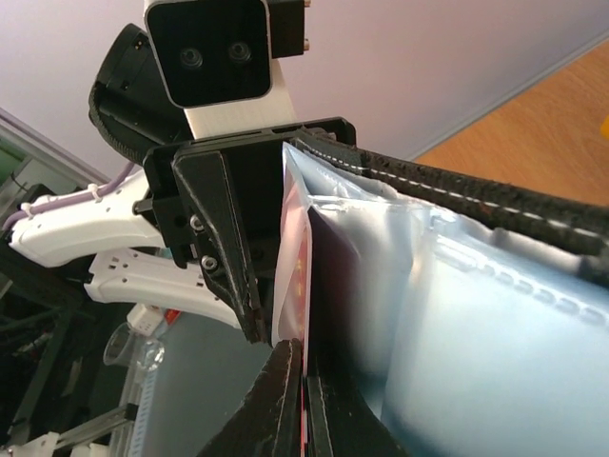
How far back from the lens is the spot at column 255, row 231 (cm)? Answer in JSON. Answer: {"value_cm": 18.2}
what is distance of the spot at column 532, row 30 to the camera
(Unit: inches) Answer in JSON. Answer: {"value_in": 22.4}
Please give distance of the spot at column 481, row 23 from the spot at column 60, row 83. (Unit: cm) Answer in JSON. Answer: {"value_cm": 64.8}
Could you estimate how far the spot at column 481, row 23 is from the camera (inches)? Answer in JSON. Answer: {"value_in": 21.9}
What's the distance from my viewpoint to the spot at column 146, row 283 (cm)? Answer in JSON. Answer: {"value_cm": 42.9}
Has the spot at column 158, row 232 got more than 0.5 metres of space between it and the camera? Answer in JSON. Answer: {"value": false}
